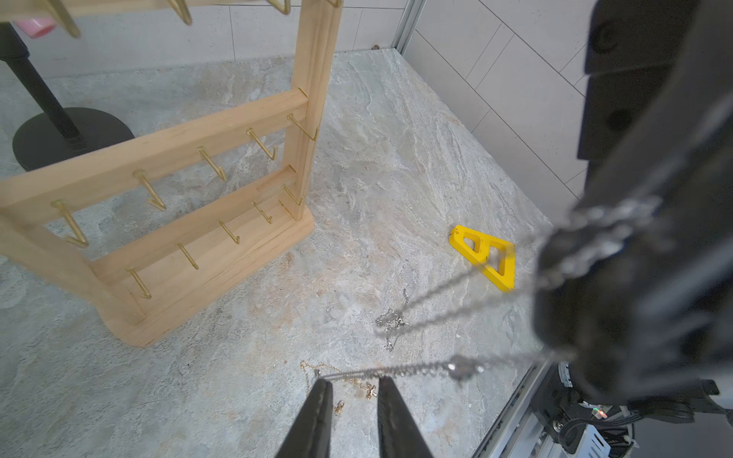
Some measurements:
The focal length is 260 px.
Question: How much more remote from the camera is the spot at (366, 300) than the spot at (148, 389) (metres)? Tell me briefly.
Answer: Looks like 0.107 m.

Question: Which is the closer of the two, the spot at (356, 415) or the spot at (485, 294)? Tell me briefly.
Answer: I'd say the spot at (356, 415).

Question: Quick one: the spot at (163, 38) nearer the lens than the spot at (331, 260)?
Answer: no

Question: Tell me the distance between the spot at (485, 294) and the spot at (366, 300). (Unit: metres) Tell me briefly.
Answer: Around 0.210 m, point to point.

